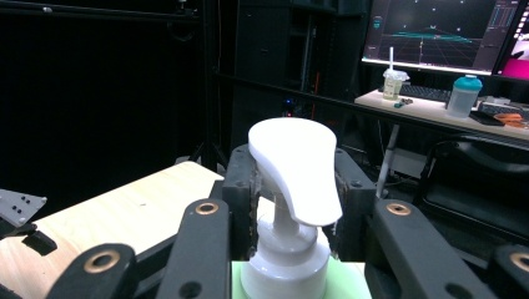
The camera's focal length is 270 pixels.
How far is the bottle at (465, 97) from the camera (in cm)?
97.9
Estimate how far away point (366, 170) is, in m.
2.125
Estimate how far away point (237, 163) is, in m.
0.092
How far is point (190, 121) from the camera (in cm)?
183.7
